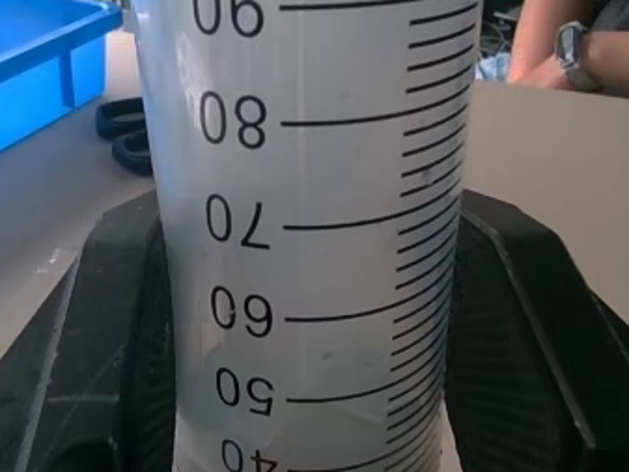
camera range to the point at 174,43:
6.1cm
camera range to the point at 379,148:
6.3cm
camera range to the point at 517,278:
7.2cm
camera range to the point at 503,340:
7.1cm
camera range to the point at 41,321:
6.6cm
